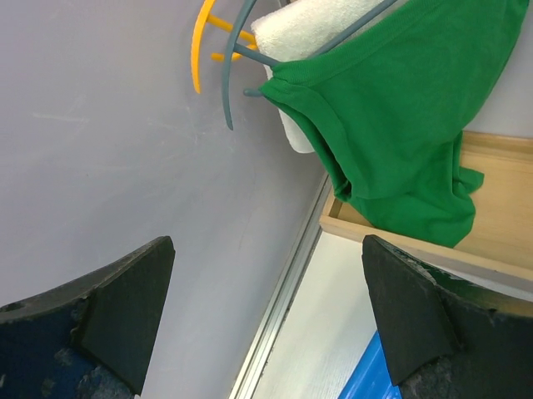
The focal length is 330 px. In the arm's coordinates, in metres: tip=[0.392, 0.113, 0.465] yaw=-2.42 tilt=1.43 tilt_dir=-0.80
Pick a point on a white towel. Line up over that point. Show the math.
White towel: at (308, 34)
Going straight down, the gripper lands at: (364, 347)
Error right in the image ≈ 0.025 m (measured parallel to the ground, though from here the point appears left of the landing spot)
Error up in the image ≈ 0.198 m
Image right, in the arm's axes = (cos(yaw), sin(yaw)) = (cos(-2.42), sin(-2.42)) = (-0.751, -0.661)
Image up, in the arm's axes = (-sin(yaw), cos(yaw)) = (0.661, -0.751)
Move = error right * image right + error up * image up = 0.025 * (-0.751, -0.661) + 0.198 * (0.661, -0.751) = (0.112, -0.165) m
Target = tip + move = (0.392, 0.113) + (0.112, -0.165) = (0.504, -0.052) m
Length of the move = sqrt(0.112^2 + (-0.165)^2) = 0.199 m
Already lined up (within 0.02 m)? 0.199 >= 0.02, so no
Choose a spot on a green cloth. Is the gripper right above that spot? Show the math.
Green cloth: at (400, 125)
Going straight down, the gripper lands at: (364, 347)
Error right in the image ≈ 0.098 m
Error up in the image ≈ 0.212 m
Image right, in the arm's axes = (cos(yaw), sin(yaw)) = (cos(-2.42), sin(-2.42)) = (-0.751, -0.661)
Image up, in the arm's axes = (-sin(yaw), cos(yaw)) = (0.661, -0.751)
Move = error right * image right + error up * image up = 0.098 * (-0.751, -0.661) + 0.212 * (0.661, -0.751) = (0.067, -0.224) m
Target = tip + move = (0.392, 0.113) + (0.067, -0.224) = (0.459, -0.111) m
Length of the move = sqrt(0.067^2 + (-0.224)^2) = 0.234 m
Lined up (within 0.02 m)? 0.234 >= 0.02, so no
